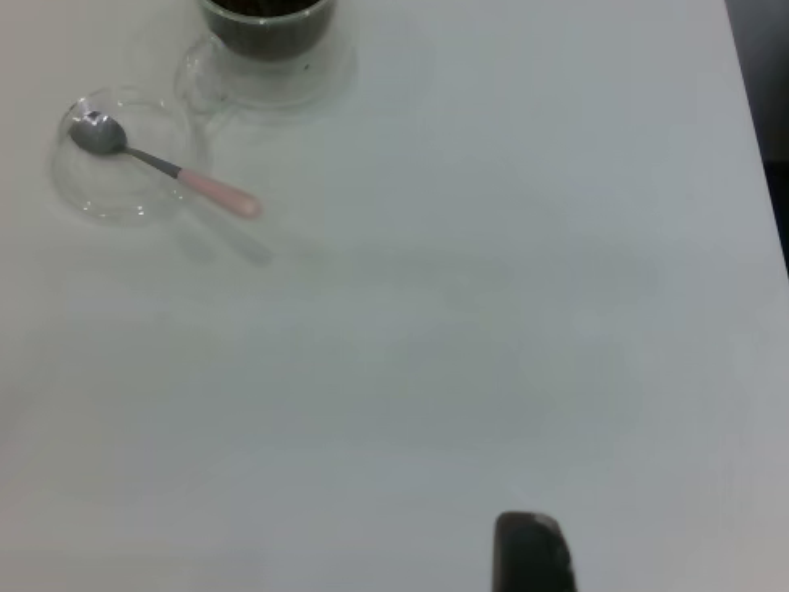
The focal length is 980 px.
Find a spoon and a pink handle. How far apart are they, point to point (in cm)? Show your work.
Spoon: pixel (97, 134), depth: about 55.3 cm
Pink handle: pixel (241, 204), depth: about 53.8 cm
Difference in the image plane: about 9.1 cm
Depth difference = 55.3 - 53.8 = 1.5 cm
Total distance = sqrt(difference in the image plane^2 + depth difference^2) = sqrt(9.1^2 + 1.5^2) = 9.2 cm
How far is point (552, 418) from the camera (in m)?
0.487
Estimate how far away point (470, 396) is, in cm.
49.1
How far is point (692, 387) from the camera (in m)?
0.499
